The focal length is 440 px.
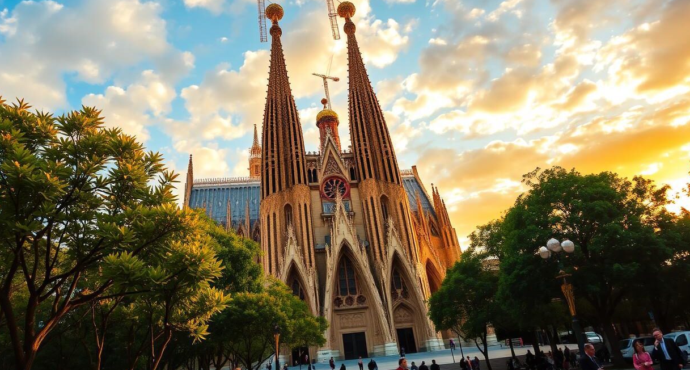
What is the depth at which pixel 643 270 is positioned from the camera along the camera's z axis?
20933 mm

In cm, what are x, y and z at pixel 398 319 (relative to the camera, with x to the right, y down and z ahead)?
(592, 1490, 4818)

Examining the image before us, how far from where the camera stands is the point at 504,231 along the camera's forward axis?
27.8 meters

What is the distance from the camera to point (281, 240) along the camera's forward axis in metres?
49.2

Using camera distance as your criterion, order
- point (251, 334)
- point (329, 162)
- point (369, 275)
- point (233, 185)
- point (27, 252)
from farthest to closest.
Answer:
point (233, 185) → point (329, 162) → point (369, 275) → point (251, 334) → point (27, 252)

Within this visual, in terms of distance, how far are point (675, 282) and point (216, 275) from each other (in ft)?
76.1

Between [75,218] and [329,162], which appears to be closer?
[75,218]

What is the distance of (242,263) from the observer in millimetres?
25772

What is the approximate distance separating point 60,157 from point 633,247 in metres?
23.2

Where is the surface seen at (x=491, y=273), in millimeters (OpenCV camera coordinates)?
(10303, 6250, 30509)

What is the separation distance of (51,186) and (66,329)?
13238 mm

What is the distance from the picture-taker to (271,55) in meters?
61.7

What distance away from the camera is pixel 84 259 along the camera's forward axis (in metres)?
10.2

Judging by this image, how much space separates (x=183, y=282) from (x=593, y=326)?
88.7 feet

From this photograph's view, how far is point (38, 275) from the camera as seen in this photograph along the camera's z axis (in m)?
16.6

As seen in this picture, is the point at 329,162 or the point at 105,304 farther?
the point at 329,162

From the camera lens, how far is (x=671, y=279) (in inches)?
850

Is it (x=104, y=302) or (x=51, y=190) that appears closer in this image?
(x=51, y=190)

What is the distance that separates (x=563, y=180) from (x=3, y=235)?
78.9 ft

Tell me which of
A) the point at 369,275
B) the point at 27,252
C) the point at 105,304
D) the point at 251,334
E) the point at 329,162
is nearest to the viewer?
the point at 27,252

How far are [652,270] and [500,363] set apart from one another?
14026mm

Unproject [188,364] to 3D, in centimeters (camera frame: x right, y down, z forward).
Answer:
(-1136, 1304, 3168)

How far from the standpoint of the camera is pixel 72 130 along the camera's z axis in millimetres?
10808
